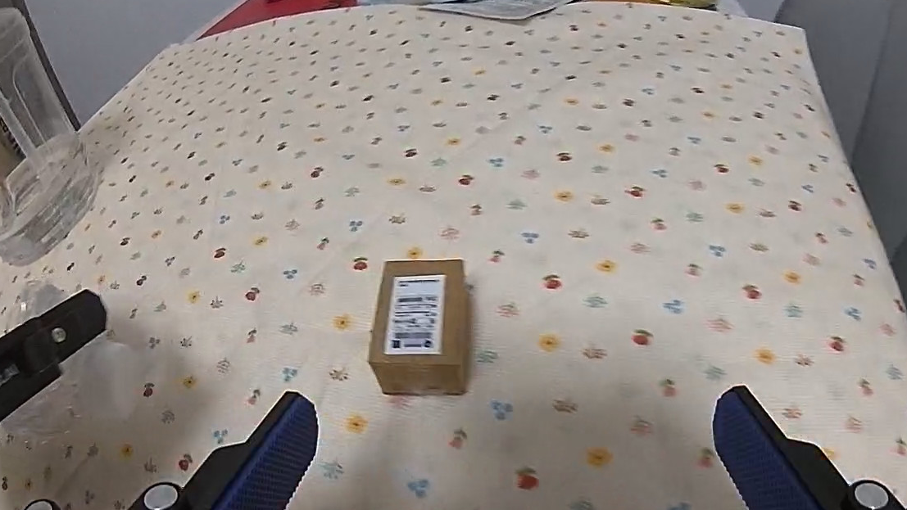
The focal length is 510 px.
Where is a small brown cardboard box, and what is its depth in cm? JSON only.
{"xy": [419, 354], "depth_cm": 16.3}
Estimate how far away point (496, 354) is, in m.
0.193
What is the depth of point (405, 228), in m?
0.241
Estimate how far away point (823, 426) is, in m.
0.159
